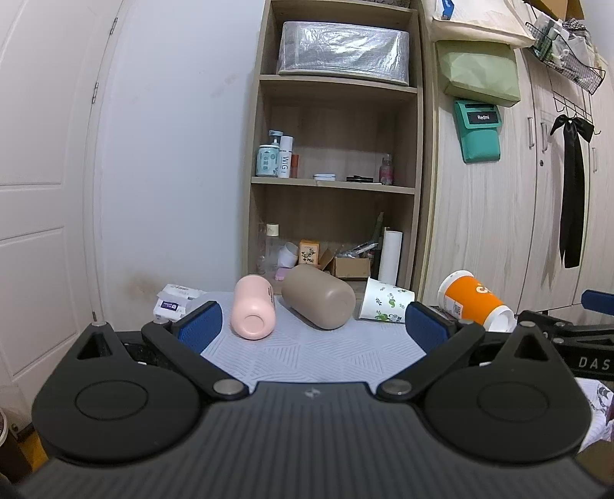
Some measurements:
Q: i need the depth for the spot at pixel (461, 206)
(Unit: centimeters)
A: 70.0 cm.
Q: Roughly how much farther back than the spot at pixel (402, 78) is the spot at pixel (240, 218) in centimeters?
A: 43.0 cm.
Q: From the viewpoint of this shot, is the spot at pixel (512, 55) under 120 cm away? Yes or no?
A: Yes.
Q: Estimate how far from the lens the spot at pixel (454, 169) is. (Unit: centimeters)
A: 68.5 cm.
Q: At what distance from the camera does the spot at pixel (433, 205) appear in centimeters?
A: 70.7 cm.
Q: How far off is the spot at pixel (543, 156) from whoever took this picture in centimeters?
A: 66.8 cm.
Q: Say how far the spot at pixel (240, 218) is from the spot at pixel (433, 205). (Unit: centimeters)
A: 73.7 cm.
